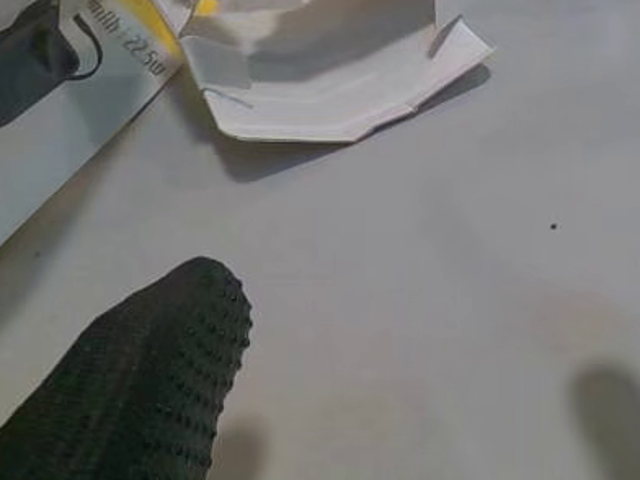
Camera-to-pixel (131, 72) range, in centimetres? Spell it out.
Twenty-seven centimetres
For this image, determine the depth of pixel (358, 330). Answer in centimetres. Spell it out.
Fifteen centimetres
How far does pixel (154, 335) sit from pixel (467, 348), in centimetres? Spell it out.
Eight centimetres
